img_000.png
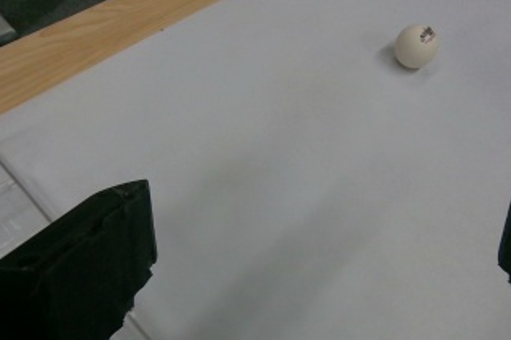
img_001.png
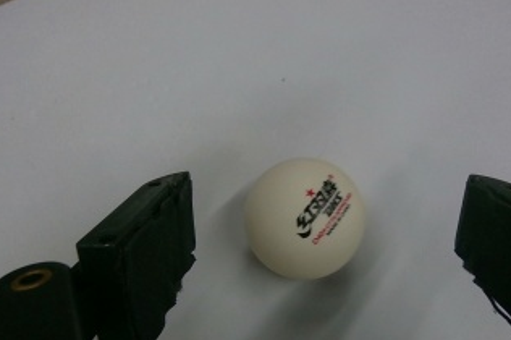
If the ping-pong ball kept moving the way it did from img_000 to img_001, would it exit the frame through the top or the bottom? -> the bottom
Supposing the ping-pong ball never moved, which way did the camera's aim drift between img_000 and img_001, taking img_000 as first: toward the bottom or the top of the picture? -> the top
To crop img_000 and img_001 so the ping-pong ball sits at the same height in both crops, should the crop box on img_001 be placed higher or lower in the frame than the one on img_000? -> lower
